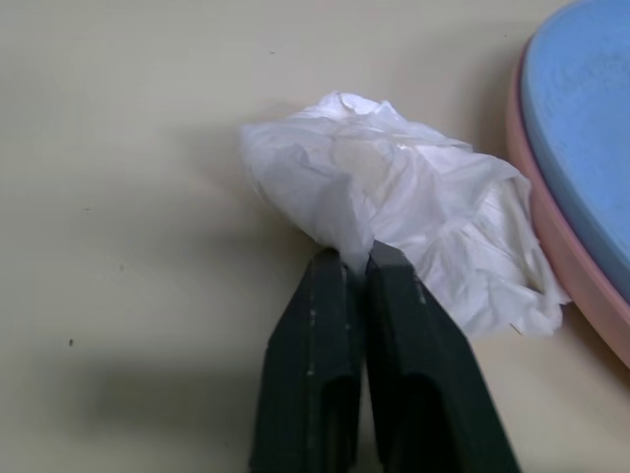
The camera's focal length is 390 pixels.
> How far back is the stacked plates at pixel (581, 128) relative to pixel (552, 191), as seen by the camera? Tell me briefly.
0.021 m.
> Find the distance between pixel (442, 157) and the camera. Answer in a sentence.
I'd say 0.108 m.
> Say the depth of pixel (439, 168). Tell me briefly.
0.107 m from the camera.
